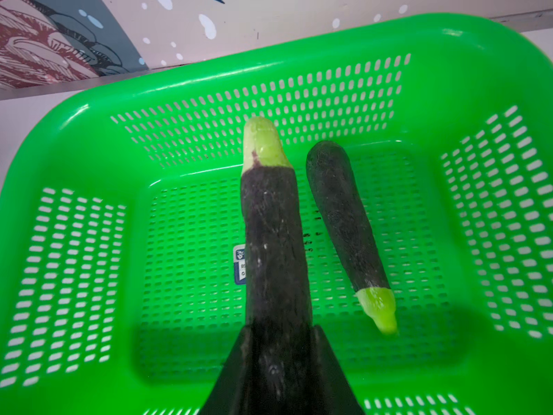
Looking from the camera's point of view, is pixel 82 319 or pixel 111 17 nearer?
pixel 82 319

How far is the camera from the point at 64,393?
0.178m

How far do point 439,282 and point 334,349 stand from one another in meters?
0.101

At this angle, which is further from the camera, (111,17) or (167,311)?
(111,17)

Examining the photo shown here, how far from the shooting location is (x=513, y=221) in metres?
0.149

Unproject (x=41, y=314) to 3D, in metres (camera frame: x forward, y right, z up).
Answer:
(0.176, -0.172, -0.073)

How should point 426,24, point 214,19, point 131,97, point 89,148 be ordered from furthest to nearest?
point 214,19, point 89,148, point 131,97, point 426,24

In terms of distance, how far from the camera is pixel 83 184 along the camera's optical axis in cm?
21.4

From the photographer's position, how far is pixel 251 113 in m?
0.200

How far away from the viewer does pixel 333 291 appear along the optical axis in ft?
0.673

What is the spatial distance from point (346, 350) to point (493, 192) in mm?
156

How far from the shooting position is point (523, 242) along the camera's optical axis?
14.4 cm

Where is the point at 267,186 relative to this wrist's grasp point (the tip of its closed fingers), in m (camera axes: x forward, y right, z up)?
(0.003, -0.006, 0.058)

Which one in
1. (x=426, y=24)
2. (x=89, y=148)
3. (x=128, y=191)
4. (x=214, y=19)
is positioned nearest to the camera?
(x=426, y=24)

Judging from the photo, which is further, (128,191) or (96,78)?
(96,78)

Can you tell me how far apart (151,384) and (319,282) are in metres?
0.173

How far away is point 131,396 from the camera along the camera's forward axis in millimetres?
208

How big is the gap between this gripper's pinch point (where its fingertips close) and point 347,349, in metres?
0.126

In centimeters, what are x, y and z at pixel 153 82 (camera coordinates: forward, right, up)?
(18.2, -9.5, 9.1)

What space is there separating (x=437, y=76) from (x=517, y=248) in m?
0.123

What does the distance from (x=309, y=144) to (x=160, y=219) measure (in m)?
0.176

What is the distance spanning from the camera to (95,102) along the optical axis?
191 mm

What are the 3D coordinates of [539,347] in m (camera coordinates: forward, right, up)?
(0.138, 0.160, -0.079)

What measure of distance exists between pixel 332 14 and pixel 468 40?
0.189 meters

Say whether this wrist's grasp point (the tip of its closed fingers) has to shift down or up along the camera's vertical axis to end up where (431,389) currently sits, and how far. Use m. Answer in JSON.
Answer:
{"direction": "down", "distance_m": 0.074}

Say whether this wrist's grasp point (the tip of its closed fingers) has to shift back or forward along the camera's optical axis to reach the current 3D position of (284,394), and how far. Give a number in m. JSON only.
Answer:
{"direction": "back", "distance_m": 0.020}

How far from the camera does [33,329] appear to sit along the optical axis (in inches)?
6.69
